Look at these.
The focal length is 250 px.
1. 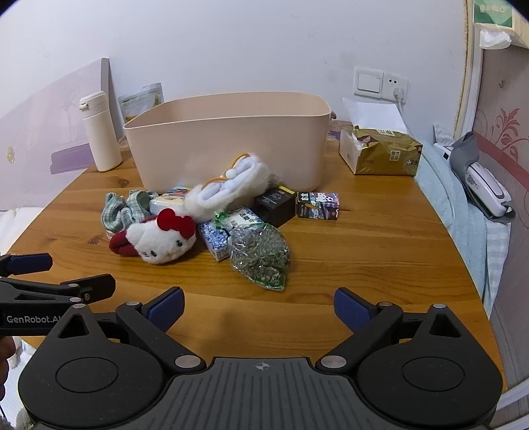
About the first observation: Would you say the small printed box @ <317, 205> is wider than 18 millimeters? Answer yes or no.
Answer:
yes
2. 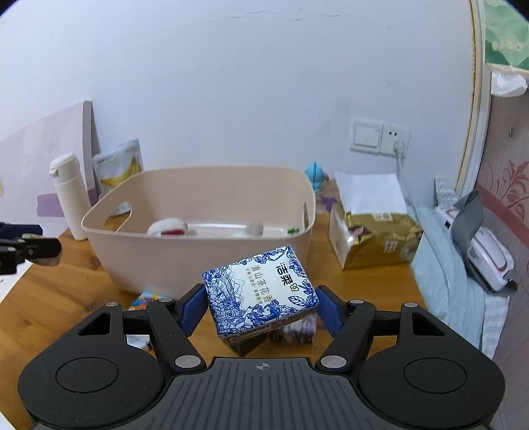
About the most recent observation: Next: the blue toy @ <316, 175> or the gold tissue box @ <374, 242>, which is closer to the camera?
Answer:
Looks like the gold tissue box.
